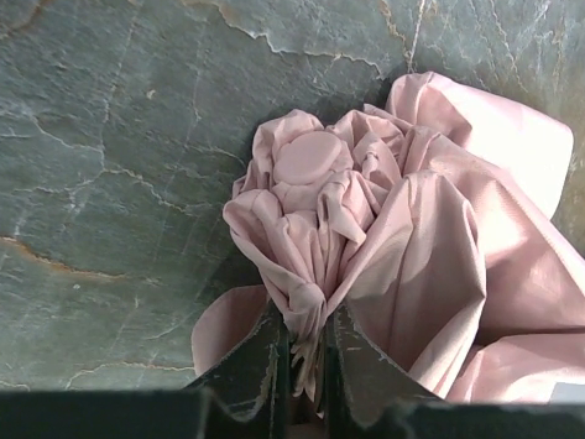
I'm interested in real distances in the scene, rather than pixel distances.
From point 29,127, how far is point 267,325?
0.07m

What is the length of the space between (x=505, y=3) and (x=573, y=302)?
119 mm

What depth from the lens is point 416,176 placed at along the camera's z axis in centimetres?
13.5

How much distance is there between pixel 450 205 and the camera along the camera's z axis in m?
0.14

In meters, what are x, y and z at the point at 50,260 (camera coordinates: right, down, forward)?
(-0.059, 0.010, 0.120)

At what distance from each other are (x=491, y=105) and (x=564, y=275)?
8.2 cm

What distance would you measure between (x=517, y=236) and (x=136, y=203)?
4.48 inches

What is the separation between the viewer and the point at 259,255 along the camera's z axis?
0.410 feet

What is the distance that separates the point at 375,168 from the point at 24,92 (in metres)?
0.09

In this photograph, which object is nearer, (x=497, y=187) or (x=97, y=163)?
(x=97, y=163)

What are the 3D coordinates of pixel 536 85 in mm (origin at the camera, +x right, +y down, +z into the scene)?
(125, -69, 245)

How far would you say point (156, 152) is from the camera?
124 millimetres

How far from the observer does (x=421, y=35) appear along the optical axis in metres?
0.17

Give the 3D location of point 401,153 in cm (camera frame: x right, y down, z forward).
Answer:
(3.5, -2.1, 15.3)

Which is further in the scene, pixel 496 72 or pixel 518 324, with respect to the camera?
pixel 496 72

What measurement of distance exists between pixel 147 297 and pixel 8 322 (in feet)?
0.12

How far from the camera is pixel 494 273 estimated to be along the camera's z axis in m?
0.16

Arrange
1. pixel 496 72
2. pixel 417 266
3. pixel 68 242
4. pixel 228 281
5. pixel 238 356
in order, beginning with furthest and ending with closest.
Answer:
pixel 496 72 > pixel 228 281 > pixel 417 266 > pixel 68 242 > pixel 238 356

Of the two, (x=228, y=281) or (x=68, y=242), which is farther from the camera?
(x=228, y=281)

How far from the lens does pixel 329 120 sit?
0.16 metres

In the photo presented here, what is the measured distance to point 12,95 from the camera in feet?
0.32

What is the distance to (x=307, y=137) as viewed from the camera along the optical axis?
14.0cm

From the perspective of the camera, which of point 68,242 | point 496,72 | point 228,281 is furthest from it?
point 496,72
